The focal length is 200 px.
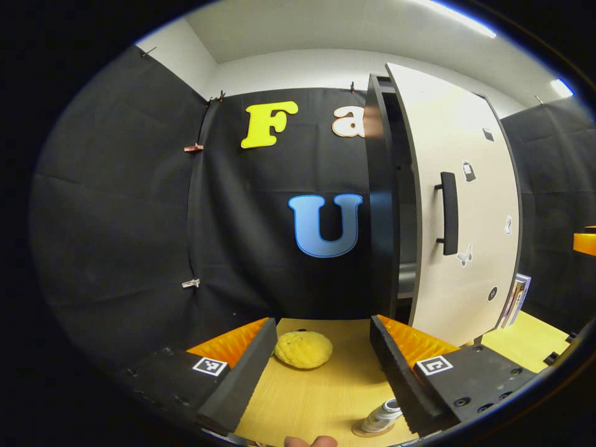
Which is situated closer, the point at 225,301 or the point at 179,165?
the point at 179,165

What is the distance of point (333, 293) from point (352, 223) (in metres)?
0.37

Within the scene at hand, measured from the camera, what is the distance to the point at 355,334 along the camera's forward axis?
635mm

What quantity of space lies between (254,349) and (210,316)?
0.95 metres

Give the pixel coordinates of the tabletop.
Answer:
[324,397]

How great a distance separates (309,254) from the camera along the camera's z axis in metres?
0.83

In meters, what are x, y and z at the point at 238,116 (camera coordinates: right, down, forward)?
(-0.322, -0.610, 0.839)

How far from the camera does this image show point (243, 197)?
84.8 centimetres

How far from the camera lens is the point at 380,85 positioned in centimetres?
35.1

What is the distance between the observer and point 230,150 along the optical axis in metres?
0.84

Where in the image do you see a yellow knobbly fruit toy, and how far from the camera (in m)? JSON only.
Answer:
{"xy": [303, 348], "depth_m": 0.455}

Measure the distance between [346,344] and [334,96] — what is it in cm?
127.9

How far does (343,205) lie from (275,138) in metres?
0.47

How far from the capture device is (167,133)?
0.62 metres

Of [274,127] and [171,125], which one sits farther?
[274,127]

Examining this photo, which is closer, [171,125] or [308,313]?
[171,125]

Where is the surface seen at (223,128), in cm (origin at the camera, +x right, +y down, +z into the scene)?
(-38.6, -53.5, 83.9)

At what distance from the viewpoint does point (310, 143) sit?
32.60 inches

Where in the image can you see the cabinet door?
(460, 205)

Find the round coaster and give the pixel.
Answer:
[368,429]

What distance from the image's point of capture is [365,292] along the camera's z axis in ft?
2.64
